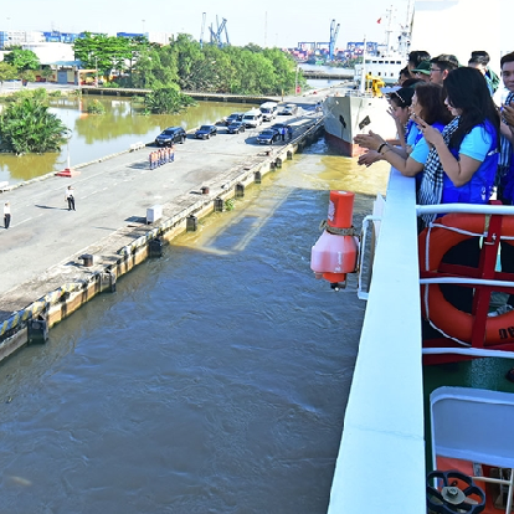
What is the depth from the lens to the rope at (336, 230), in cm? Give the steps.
Edge pixels: (320, 224), (358, 233)
Actual size parallel to the image plane ≈ 27.9 cm
Size in pixels = √((358 − 320)² + (233 − 224)²) = 39 px
Focal length ≈ 580 px
Distance from the camera = focal length × actual size ÷ size in pixels = 580 × 27.9 ÷ 39 = 414.9 cm
